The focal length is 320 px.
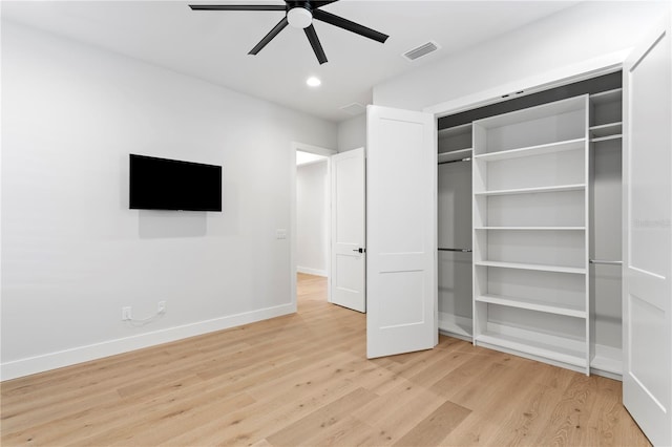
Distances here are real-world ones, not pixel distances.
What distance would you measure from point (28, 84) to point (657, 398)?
494 centimetres

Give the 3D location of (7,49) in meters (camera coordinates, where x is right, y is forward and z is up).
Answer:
(-2.69, 2.62, 1.43)

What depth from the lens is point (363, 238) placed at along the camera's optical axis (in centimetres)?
457

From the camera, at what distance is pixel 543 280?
315 centimetres

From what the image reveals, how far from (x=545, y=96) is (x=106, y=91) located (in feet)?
14.0

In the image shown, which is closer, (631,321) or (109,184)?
(631,321)

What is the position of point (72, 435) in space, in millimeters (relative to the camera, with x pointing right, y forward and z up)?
(-1574, 1908, -1272)

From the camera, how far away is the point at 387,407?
7.11 feet

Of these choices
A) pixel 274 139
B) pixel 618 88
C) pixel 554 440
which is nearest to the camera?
pixel 554 440

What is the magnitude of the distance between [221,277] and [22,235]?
5.95 ft

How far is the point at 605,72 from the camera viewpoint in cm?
238

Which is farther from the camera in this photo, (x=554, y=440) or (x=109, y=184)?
(x=109, y=184)

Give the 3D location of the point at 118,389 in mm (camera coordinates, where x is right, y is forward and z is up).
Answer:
(-1670, 2445, -1276)

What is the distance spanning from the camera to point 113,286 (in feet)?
10.2

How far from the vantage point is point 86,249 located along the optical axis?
297 centimetres

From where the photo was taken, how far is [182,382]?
2.55m

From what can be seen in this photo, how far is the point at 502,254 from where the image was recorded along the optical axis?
3.42m

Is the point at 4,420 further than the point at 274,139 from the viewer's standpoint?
No

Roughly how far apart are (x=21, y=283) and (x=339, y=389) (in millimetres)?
2765

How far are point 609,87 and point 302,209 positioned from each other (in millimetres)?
6636

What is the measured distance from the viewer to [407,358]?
2.99m

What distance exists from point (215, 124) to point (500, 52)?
311 cm

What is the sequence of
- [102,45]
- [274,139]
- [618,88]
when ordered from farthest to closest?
1. [274,139]
2. [102,45]
3. [618,88]
